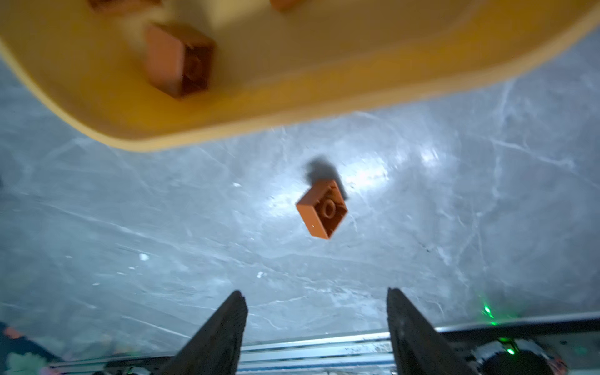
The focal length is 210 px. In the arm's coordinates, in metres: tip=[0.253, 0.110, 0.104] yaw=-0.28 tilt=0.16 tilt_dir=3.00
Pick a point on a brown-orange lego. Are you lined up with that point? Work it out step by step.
Brown-orange lego: at (322, 206)
Spot straight below the gripper: (330, 201)
Offset right in the picture ≈ -0.006 m
Offset up in the picture ≈ -0.002 m
Picture right, in the arm's axes = (cos(yaw), sin(yaw)) = (cos(-0.28), sin(-0.28)) = (0.961, -0.276)
Picture up, in the arm's axes = (-sin(yaw), cos(yaw)) = (0.276, 0.961)
Move = offset right × picture right + offset up × picture up = -0.006 × (0.961, -0.276) + (-0.002) × (0.276, 0.961) = (-0.006, 0.000) m
Target = tip + move = (0.253, 0.110) + (-0.006, 0.000) = (0.247, 0.110) m
Length of the move = √((-0.006)² + 0.000²) = 0.006 m
Lined up (within 0.02 m)? 0.006 < 0.02, so yes
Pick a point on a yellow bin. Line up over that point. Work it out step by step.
Yellow bin: at (336, 56)
Spot straight below the gripper: (330, 201)
Offset right in the picture ≈ -0.002 m
Offset up in the picture ≈ 0.093 m
Picture right, in the arm's axes = (cos(yaw), sin(yaw)) = (cos(-0.28), sin(-0.28)) = (0.961, -0.276)
Picture up, in the arm's axes = (-sin(yaw), cos(yaw)) = (0.276, 0.961)
Move = offset right × picture right + offset up × picture up = -0.002 × (0.961, -0.276) + 0.093 × (0.276, 0.961) = (0.024, 0.090) m
Target = tip + move = (0.253, 0.110) + (0.024, 0.090) = (0.277, 0.200) m
Length of the move = √(0.024² + 0.090²) = 0.093 m
Lined up before the move (within 0.02 m)? 0.093 ≥ 0.02, so no
